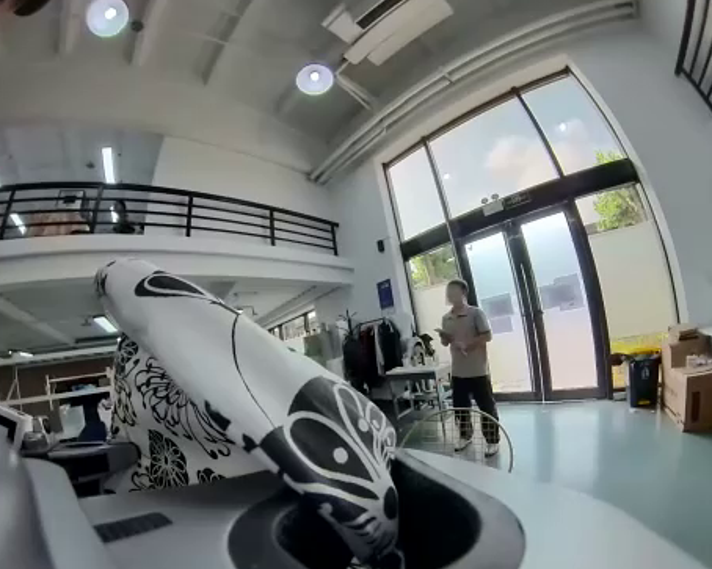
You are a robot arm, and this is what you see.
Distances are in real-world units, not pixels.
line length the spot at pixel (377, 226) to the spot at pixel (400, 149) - 1.49 metres
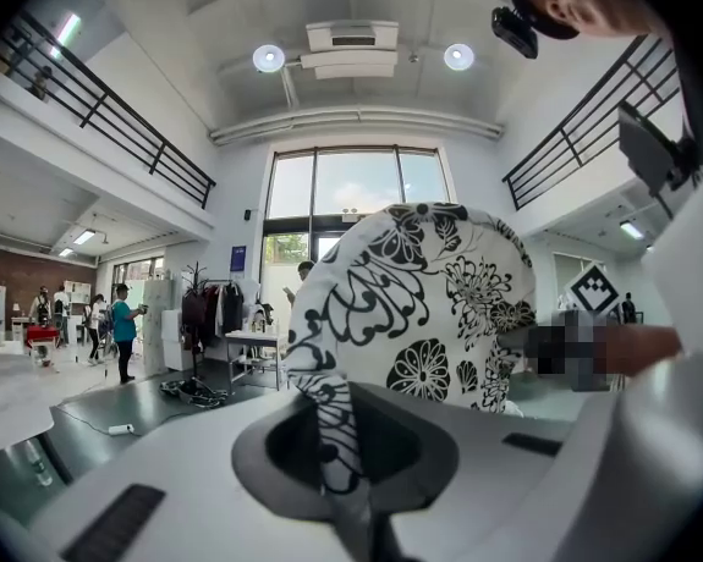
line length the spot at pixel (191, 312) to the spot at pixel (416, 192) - 4.07 metres
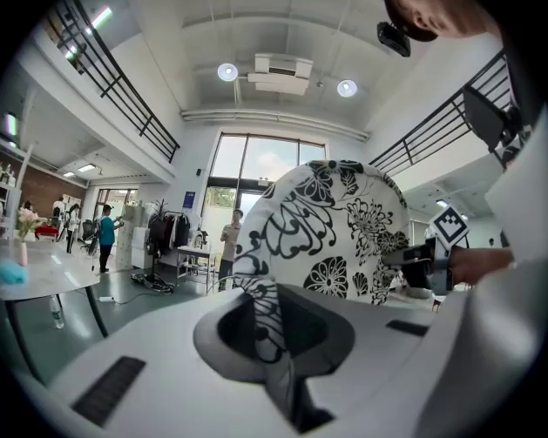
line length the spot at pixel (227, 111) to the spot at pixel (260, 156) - 1.66 metres
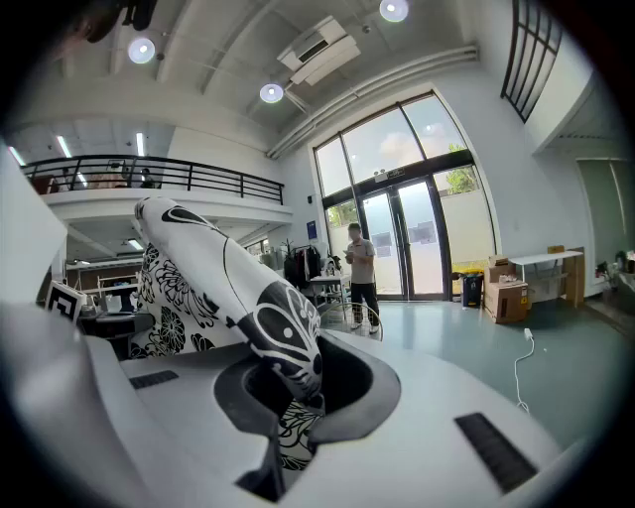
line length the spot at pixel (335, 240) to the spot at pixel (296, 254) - 1.04 metres
